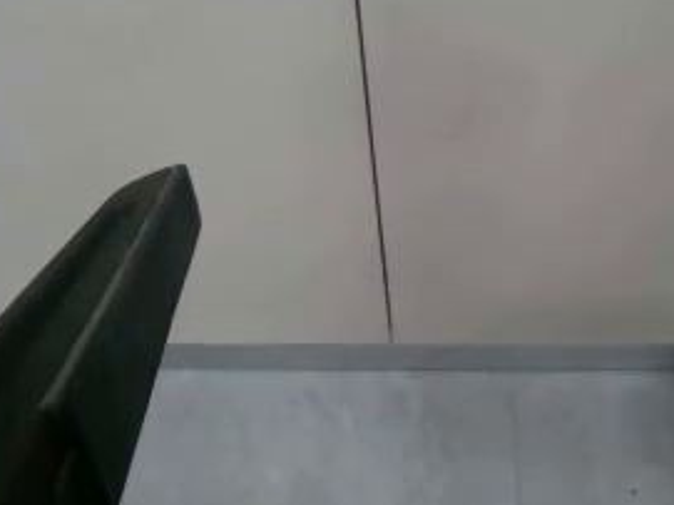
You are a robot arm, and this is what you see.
viewer distance to pixel x=421, y=384:
36 inches
depth to pixel x=419, y=182:
26 inches
distance from pixel x=416, y=36 to pixel x=41, y=187:
13 inches
closest to lens, pixel x=41, y=187 or pixel x=376, y=421:
pixel x=41, y=187
front-most of pixel x=568, y=242, pixel x=416, y=36:
pixel x=416, y=36
pixel x=419, y=182 to pixel x=421, y=384 straight line:
13 inches
